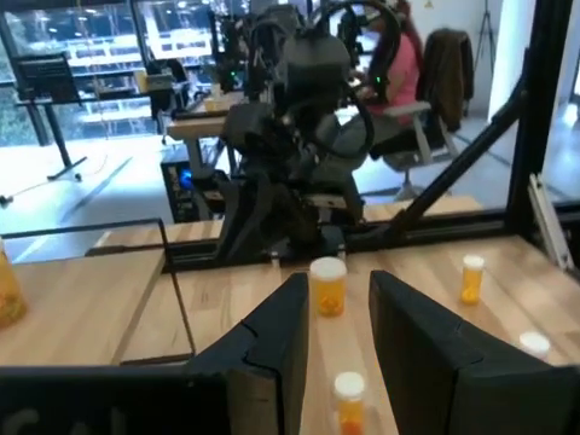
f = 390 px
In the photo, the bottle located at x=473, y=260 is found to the right of the gripper.
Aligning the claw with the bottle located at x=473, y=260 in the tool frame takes 21.0 cm right and 16.4 cm down.
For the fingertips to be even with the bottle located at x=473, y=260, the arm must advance 36.0 cm.
